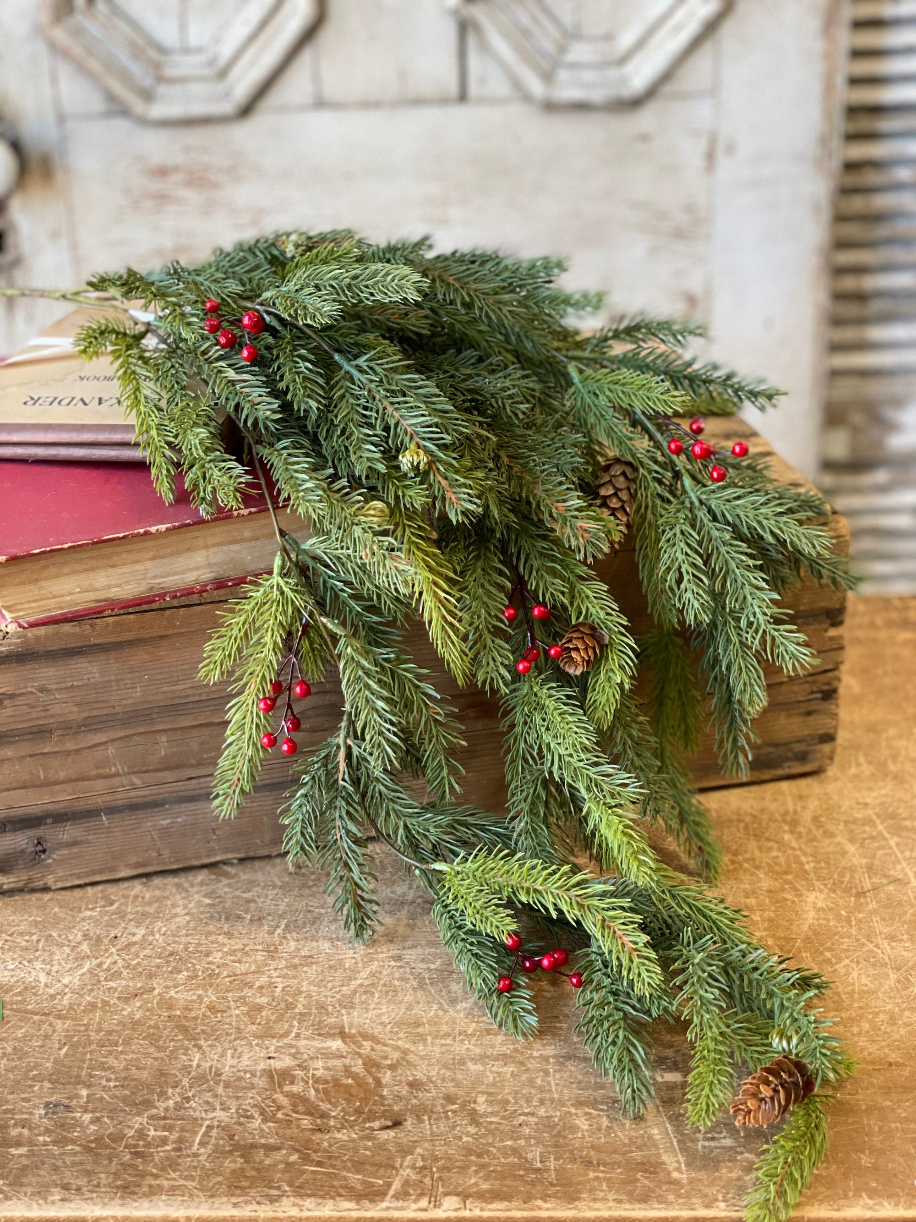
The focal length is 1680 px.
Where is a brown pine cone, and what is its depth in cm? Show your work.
Pixel: (617, 491)
Endpoints: (616, 458), (618, 546)
Apparent size = √((618 - 616)² + (546 - 458)²) = 88 px
Real size ≈ 4.2 cm
Depth = focal length · real size / apparent size = 1680 · 4.2 / 88 = 80.2 cm
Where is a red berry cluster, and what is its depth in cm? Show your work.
Pixel: (288, 709)
Endpoints: (280, 749), (303, 621)
Apparent size = √((303 - 280)² + (749 - 621)²) = 130 px
Real size ≈ 5.8 cm
Depth = focal length · real size / apparent size = 1680 · 5.8 / 130 = 75.0 cm
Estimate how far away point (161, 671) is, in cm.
81.6
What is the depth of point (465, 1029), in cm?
74.2
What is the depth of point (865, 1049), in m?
0.721
